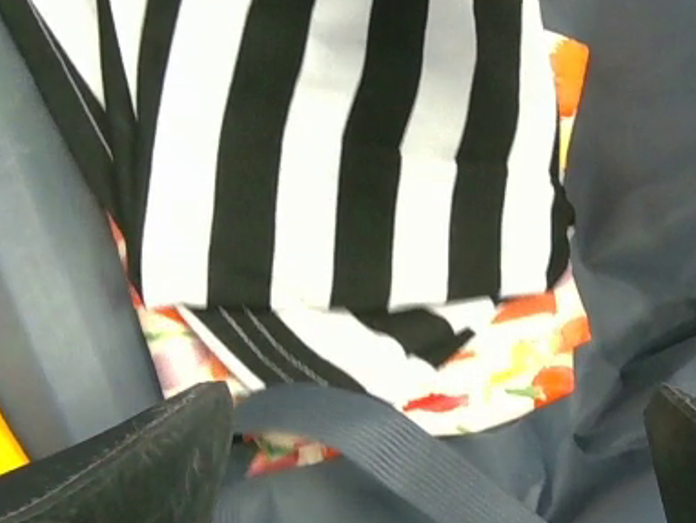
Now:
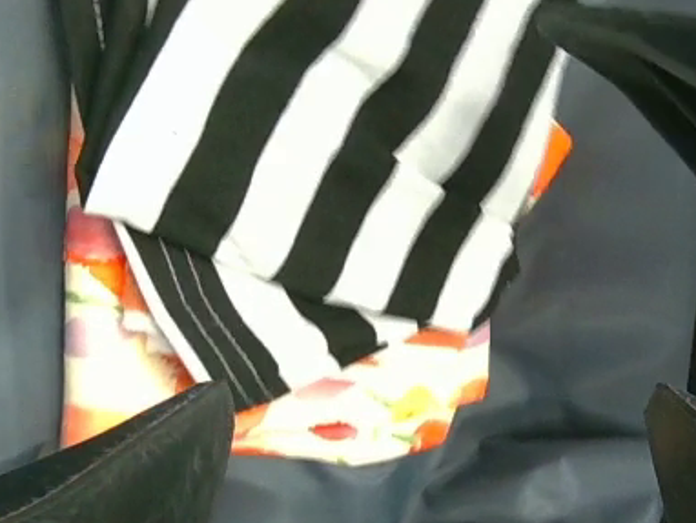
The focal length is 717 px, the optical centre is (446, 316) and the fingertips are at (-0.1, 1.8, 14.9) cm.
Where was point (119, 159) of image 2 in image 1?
[156, 253]
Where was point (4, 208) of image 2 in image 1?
[90, 329]
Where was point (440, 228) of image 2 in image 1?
[472, 201]
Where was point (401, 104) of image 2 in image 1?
[385, 104]
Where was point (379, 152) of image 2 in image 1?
[382, 154]
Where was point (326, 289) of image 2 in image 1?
[385, 299]
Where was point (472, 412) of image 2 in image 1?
[596, 346]
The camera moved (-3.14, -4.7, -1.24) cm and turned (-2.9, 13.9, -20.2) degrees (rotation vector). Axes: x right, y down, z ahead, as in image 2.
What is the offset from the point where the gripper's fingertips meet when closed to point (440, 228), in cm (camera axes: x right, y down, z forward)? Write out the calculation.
Same point in image 1: (472, 201)
Lens distortion: small
Without the rotation = (472, 201) rotated by (2.9, -13.9, 20.2) degrees = (345, 148)
Parallax in x = 345 - 440 = -95 px
Pixels from centre = 345 - 446 = -101 px
Depth = (focal length * move right - pixels from centre * move ahead) / parallax = (717 * (-3.14) - (-101) * (-1.24)) / (-95) = (-2251.38 - 125.24) / (-95) = -2376.62 / (-95) = 25.0 cm
Right of the camera = (x - centre x) * depth / focal length = (440 - 446) * 25.0 / 717 = -0.2 cm
Down from the camera = (y - centre y) * depth / focal length = (228 - 316) * 25.0 / 717 = -3.1 cm
From the fingertips = (right, down, depth) - fingertips = (-0.2, -3.1, 25.0) - (-0.1, 1.8, 14.9) = (-0.1, -4.9, 10.1) cm
Between the fingers? no
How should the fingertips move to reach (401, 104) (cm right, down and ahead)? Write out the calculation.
Same point in image 1: (385, 104)
Lens distortion: small
Without the rotation = (385, 104) rotated by (2.9, -13.9, 20.2) degrees = (294, 15)
Parallax in x = 294 - 401 = -107 px
Pixels from centre = 294 - 446 = -152 px
Depth = (focal length * move right - pixels from centre * move ahead) / parallax = (717 * (-3.14) - (-152) * (-1.24)) / (-107) = (-2251.38 - 188.48) / (-107) = -2439.86 / (-107) = 22.8 cm
Right of the camera = (x - centre x) * depth / focal length = (401 - 446) * 22.8 / 717 = -1.4 cm
Down from the camera = (y - centre y) * depth / focal length = (104 - 316) * 22.8 / 717 = -6.7 cm
From the fingertips = (right, down, depth) - fingertips = (-1.4, -6.7, 22.8) - (-0.1, 1.8, 14.9) = (-1.3, -8.5, 7.9) cm
Between the fingers? no
